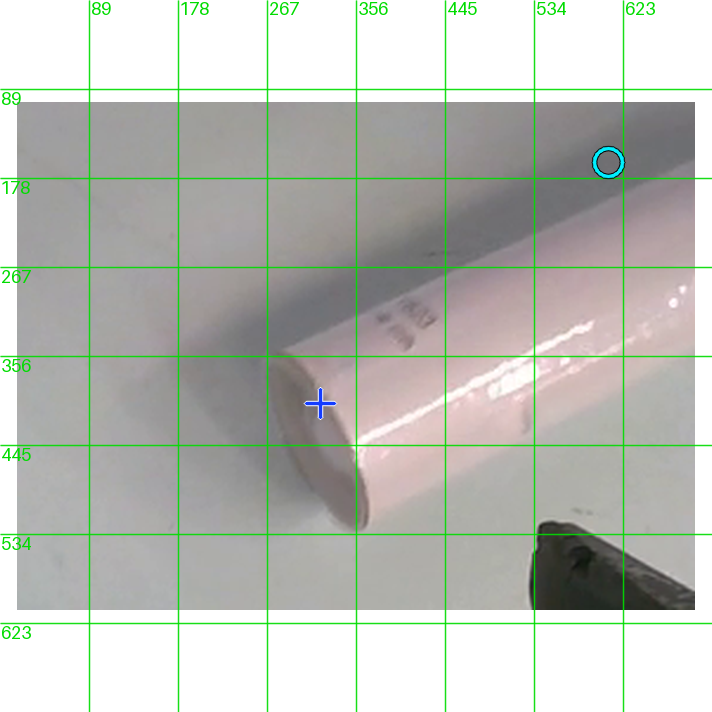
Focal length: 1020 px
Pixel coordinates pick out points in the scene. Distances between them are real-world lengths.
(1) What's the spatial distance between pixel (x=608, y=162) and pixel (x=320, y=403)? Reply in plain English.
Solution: The Euclidean distance from pixel (x=608, y=162) to pixel (x=320, y=403) measures 0.19 m.
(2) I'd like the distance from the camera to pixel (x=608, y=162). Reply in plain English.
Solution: The scene depth at pixel (x=608, y=162) is 0.44 m.
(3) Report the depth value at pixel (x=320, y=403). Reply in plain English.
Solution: From the viewpoint of this photo, pixel (x=320, y=403) is 0.32 m away.
